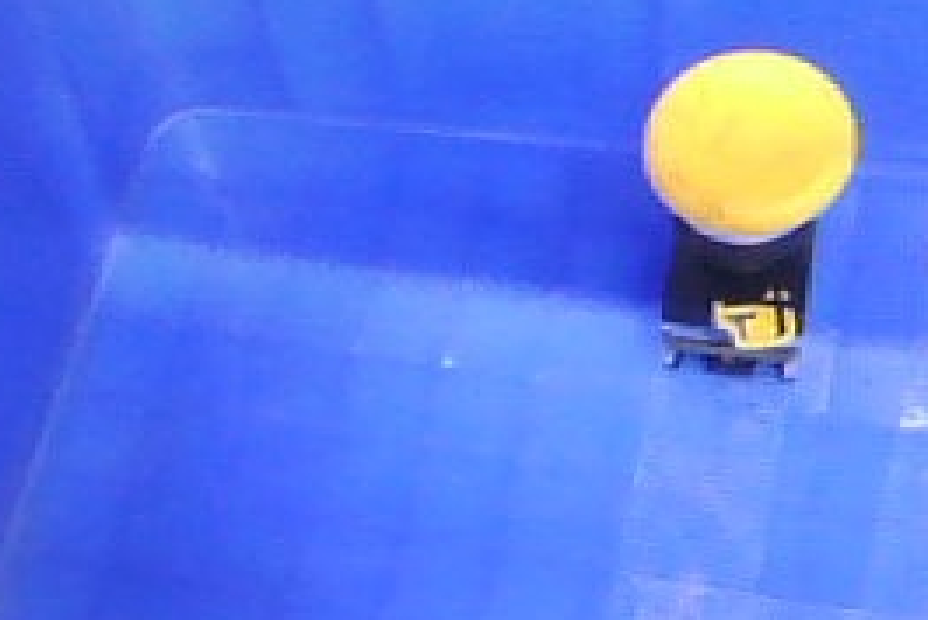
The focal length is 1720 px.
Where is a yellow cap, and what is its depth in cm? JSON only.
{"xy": [754, 134], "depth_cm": 32.1}
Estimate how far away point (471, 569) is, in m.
0.38
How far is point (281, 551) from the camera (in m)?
0.39
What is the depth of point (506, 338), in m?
0.40
